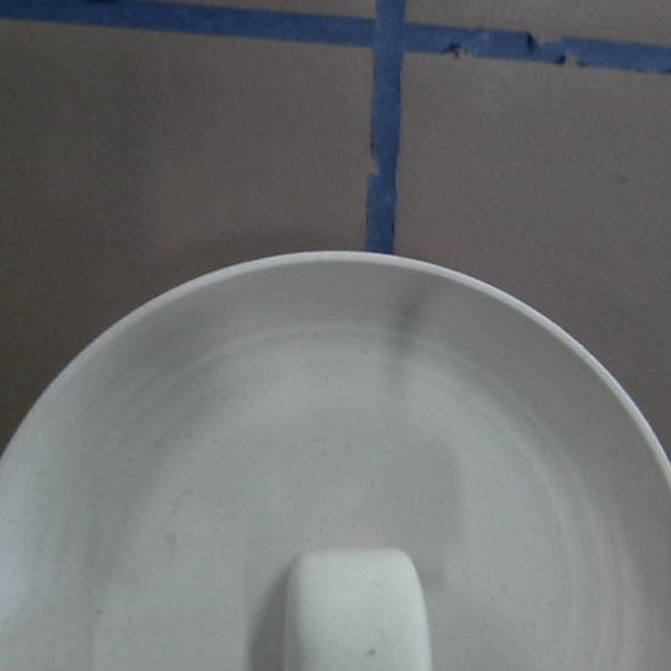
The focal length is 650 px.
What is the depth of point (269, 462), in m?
0.197
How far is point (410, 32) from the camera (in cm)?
21.7
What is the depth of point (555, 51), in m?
0.219
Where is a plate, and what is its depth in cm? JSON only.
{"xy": [292, 404], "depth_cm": 19.9}
